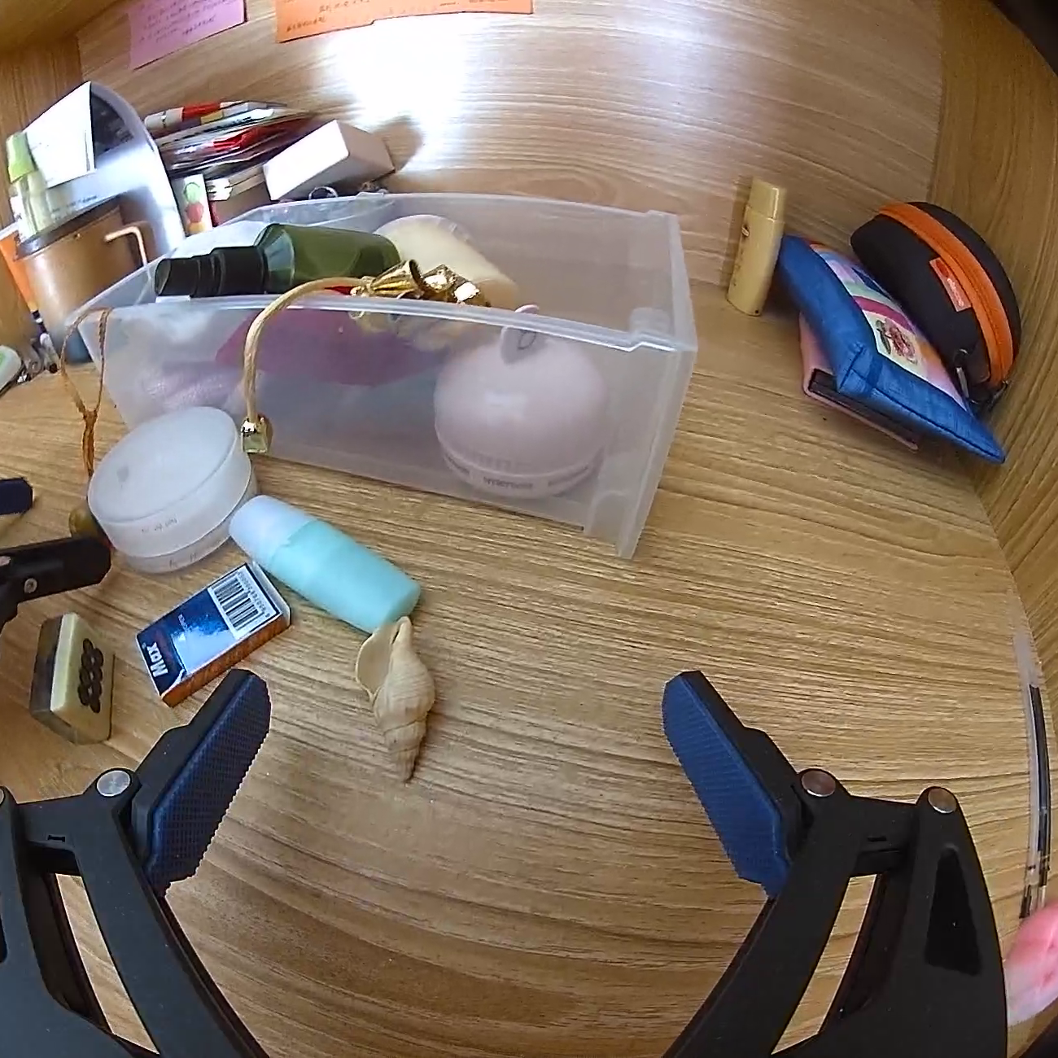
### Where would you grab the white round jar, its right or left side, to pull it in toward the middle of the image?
right

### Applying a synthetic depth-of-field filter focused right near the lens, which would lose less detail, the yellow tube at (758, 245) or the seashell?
the seashell

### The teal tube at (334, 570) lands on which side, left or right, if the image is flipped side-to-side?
right

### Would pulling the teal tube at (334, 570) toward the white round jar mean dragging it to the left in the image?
yes

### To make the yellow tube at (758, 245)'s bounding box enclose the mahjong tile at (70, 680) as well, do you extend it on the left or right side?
left

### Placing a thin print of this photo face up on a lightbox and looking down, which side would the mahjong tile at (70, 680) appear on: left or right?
left

